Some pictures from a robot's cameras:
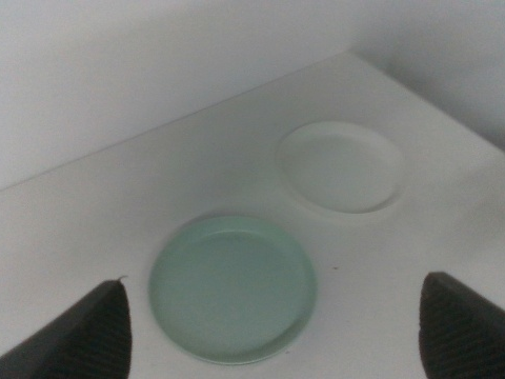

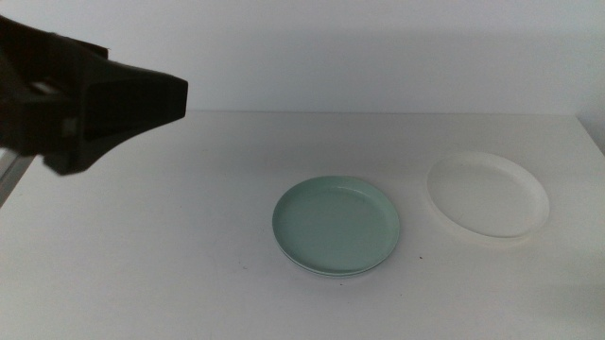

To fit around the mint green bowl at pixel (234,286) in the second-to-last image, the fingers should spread 7.2 inches.
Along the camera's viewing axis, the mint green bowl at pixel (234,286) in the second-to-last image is 21.5 inches out.
